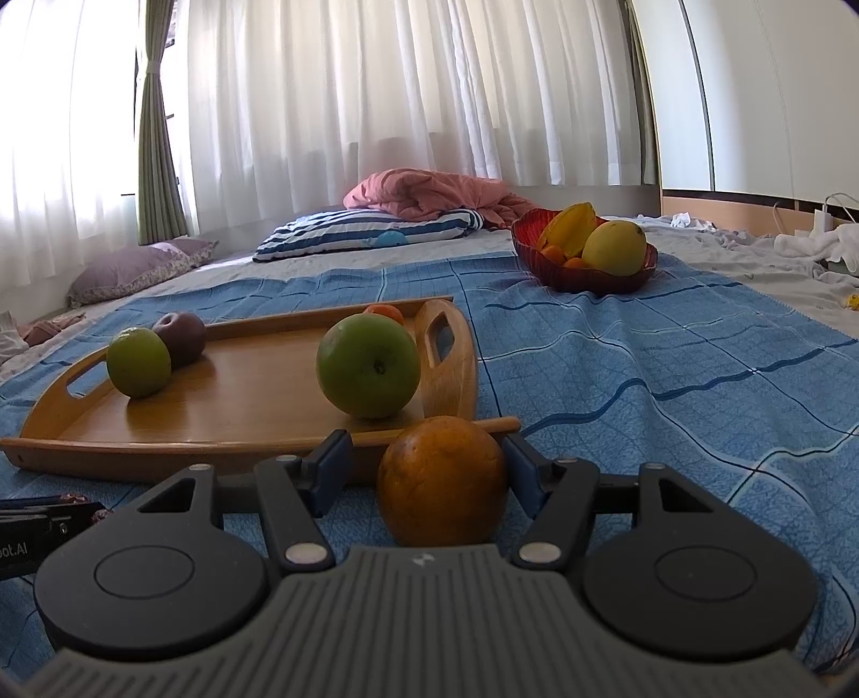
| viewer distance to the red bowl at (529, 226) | 0.59 m |
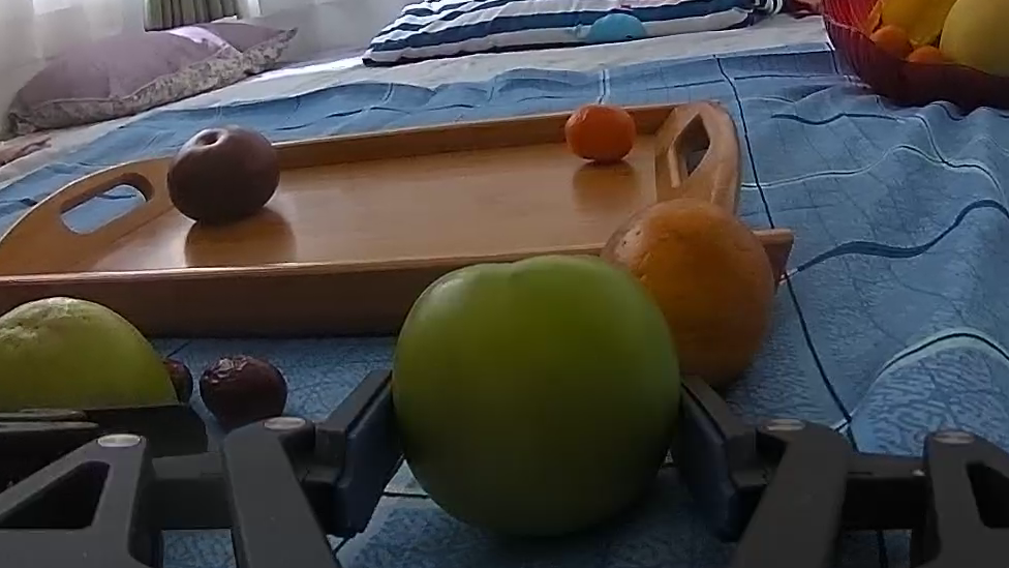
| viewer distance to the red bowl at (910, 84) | 0.51 m |
